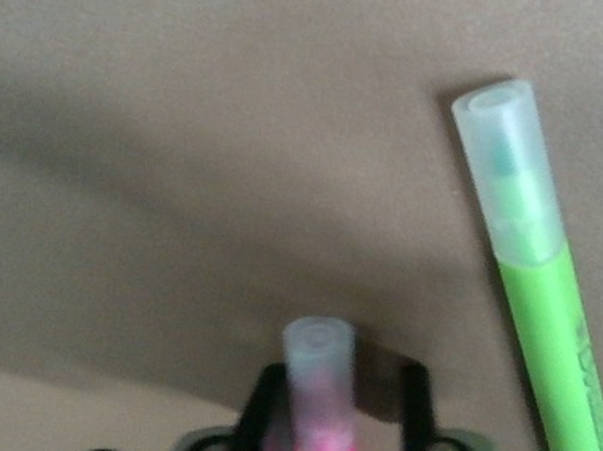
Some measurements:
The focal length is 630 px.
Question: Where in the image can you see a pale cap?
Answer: [324, 446]

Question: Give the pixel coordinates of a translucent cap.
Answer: [513, 187]

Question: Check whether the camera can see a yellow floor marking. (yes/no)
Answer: No.

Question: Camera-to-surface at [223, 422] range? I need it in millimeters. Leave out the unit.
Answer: 169

